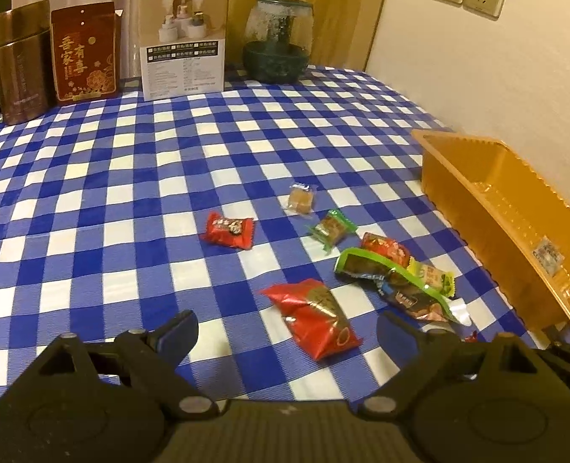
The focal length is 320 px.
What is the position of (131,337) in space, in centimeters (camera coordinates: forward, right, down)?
(8.7, -4.9, 3.3)

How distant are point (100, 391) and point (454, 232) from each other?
34.3cm

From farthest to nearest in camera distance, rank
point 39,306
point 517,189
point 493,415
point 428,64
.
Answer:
point 428,64 → point 517,189 → point 39,306 → point 493,415

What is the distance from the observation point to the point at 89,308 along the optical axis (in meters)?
0.190

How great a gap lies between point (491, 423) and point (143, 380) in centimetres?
8.0

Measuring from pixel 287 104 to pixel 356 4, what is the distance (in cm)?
37.2

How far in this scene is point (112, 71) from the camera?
40.5cm

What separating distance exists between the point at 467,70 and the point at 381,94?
195 millimetres

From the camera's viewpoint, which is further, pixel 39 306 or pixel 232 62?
pixel 232 62

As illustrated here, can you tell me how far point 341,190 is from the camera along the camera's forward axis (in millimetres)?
331

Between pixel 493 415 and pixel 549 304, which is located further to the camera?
pixel 549 304

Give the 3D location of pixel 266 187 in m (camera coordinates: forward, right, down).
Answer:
(0.316, -0.018, -0.044)

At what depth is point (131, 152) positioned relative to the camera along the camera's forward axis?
33.2 cm

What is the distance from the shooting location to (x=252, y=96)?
1.575 feet

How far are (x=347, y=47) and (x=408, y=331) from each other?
2.428 feet

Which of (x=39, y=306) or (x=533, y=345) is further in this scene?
(x=533, y=345)

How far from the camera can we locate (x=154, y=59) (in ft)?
1.304

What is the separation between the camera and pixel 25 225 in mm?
227

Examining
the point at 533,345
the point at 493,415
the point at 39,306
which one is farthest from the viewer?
the point at 533,345

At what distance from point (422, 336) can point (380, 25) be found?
2.556ft

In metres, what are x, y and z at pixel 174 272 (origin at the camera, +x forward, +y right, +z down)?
(0.228, -0.084, 0.031)

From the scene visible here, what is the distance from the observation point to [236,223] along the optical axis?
25.6 cm

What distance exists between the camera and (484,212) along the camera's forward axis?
25.0 cm
